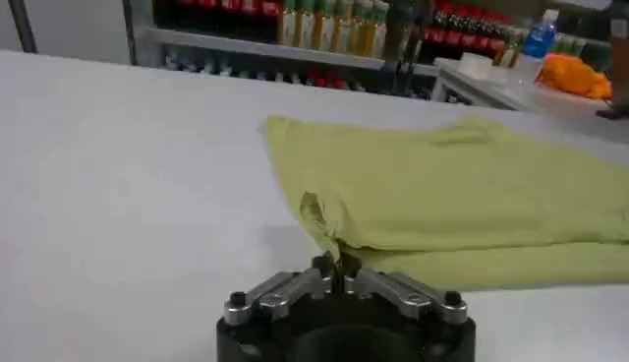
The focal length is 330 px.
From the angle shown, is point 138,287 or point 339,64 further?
point 339,64

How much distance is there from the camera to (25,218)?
208 millimetres

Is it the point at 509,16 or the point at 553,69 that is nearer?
the point at 553,69

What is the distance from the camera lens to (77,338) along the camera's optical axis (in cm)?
15.4

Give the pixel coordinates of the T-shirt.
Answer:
[462, 197]

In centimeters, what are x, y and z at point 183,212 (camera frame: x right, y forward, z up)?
(-9.6, 23.4, -2.0)

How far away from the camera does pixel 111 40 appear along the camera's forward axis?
3.542 ft

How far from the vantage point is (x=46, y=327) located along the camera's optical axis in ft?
0.512

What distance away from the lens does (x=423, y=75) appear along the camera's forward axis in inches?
51.58

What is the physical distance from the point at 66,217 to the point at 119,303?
0.085m

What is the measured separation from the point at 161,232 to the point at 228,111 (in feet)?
0.679

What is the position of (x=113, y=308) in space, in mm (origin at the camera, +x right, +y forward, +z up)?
(-106, 169, -64)

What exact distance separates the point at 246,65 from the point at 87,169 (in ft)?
3.630

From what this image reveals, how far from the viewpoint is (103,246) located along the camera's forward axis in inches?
7.86

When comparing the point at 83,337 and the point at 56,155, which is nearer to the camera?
the point at 83,337

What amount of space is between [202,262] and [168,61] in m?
1.215

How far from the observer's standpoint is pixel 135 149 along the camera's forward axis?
291mm

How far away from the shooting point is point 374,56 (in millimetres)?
1300
